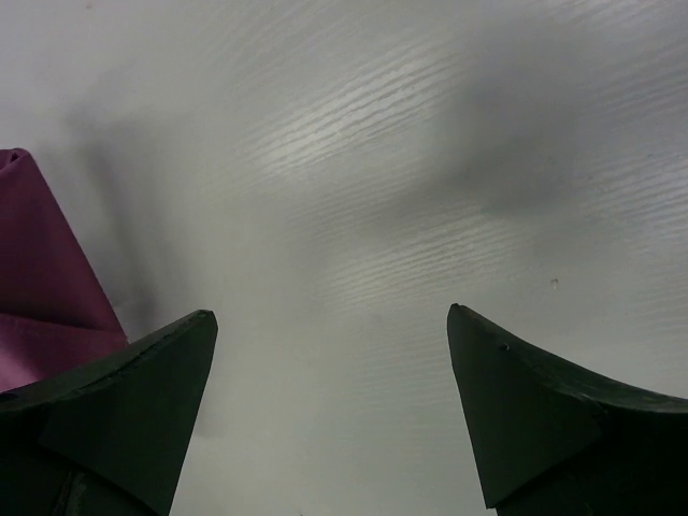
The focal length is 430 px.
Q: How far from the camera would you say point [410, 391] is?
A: 24.6 centimetres
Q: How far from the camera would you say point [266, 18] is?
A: 18.7 centimetres
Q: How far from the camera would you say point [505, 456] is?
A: 9.7 centimetres
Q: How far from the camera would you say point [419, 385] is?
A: 24.1 centimetres
